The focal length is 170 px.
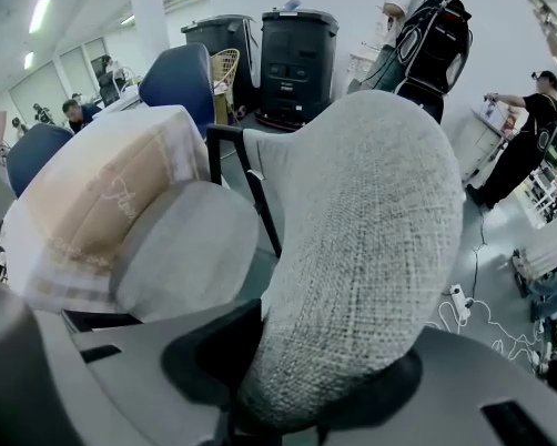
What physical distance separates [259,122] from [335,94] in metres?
0.881

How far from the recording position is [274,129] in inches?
58.85

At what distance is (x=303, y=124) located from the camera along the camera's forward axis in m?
1.408

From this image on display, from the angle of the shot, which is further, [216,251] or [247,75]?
[247,75]

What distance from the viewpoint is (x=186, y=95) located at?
62.0 centimetres

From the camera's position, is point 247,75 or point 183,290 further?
point 247,75

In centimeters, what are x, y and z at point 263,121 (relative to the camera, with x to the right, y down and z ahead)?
(-15.9, -100.4, 151.7)

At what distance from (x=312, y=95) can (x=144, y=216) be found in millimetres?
1490

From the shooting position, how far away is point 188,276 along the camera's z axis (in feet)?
1.199

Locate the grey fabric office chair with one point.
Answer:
[362,224]

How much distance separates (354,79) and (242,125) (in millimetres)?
1185

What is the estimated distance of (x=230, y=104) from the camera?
54.17 inches

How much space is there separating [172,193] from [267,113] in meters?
1.395

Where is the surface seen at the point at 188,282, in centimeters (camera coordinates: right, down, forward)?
(-21.2, 13.8, 35.9)

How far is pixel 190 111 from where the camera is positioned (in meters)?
0.680

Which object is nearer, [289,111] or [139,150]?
[139,150]

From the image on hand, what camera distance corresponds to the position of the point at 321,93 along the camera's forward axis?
1211mm

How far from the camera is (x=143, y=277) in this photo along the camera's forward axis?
35.0 cm
